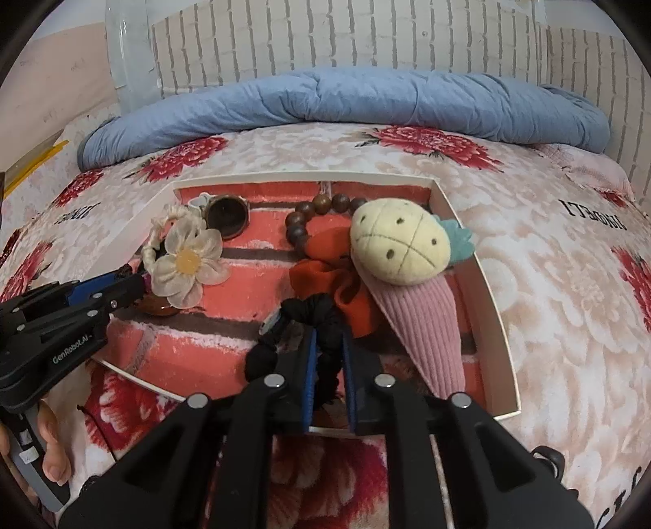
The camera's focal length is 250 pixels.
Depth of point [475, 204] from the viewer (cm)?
24.5 cm.
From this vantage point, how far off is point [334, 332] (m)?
Looks like 0.112 m.
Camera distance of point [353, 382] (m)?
Depth: 0.076 m.
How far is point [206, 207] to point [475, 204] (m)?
I'd say 0.284 m.
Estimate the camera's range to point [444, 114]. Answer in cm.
Estimated at 48.3 cm.
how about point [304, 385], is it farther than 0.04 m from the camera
yep
